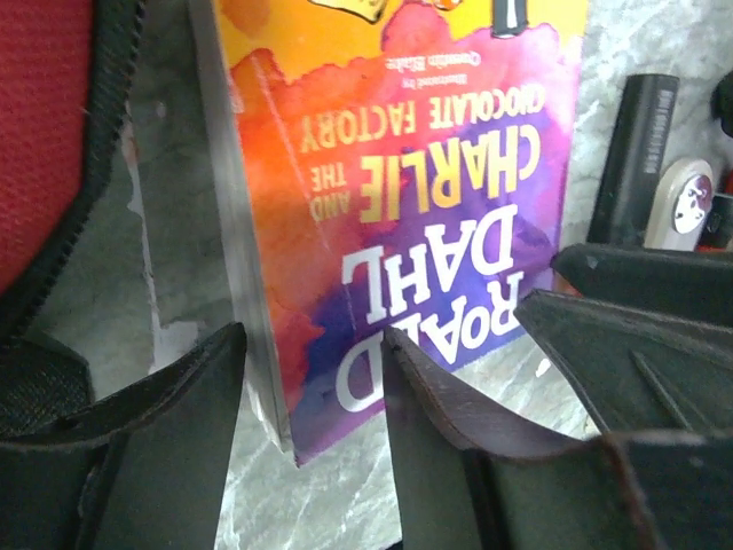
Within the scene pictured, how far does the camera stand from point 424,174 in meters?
0.146

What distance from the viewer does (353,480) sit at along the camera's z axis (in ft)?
0.663

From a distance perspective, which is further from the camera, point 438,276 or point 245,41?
point 438,276

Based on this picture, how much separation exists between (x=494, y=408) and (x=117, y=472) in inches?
2.36

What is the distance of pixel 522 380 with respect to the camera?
0.240m

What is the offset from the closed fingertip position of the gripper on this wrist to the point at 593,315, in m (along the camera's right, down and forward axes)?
(0.084, -0.006, 0.005)

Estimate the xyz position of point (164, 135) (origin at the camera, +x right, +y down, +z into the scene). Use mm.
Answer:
(-52, -36, 123)

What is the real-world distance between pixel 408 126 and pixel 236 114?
5.1 centimetres

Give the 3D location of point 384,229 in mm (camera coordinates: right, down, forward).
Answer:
(5, -13, 142)

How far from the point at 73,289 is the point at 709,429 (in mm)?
176

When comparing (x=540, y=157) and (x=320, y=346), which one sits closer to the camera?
(x=320, y=346)

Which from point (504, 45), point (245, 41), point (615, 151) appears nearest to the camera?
point (245, 41)

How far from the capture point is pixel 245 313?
0.143m

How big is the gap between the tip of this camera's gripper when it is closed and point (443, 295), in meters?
0.046

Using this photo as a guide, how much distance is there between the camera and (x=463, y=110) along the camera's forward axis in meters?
0.148

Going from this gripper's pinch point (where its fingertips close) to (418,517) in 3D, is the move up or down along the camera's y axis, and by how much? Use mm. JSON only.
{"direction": "down", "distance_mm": 24}

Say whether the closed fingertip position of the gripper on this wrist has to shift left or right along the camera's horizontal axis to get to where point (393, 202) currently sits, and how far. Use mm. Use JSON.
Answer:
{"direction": "right", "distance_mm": 24}

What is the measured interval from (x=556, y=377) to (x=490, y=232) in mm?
118

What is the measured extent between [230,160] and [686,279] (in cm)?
15.4

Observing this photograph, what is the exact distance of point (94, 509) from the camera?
54mm

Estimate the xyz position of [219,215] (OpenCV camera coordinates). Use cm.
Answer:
(-4.1, -1.7, 13.6)

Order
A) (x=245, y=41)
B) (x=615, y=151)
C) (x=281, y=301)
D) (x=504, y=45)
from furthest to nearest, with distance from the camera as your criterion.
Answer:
(x=615, y=151)
(x=504, y=45)
(x=281, y=301)
(x=245, y=41)

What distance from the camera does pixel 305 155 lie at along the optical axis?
0.395ft

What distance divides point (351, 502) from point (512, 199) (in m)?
0.138

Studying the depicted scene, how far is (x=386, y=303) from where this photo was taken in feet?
0.494

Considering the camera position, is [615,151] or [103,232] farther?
[615,151]

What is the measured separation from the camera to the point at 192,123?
0.414 ft
